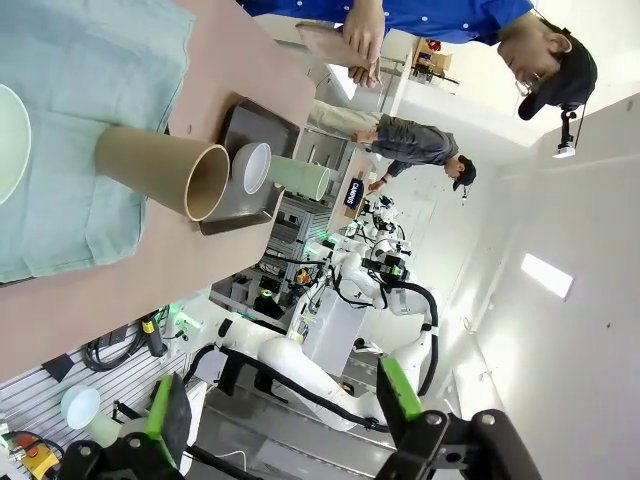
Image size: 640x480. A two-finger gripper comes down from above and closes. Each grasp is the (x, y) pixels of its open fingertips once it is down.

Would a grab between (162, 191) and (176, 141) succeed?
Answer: No

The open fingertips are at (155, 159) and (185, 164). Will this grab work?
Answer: Yes

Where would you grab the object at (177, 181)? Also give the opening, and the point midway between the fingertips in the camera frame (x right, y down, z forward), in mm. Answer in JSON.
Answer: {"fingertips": [[160, 211], [188, 132]], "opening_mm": 90, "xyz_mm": [-148, -81, 364]}

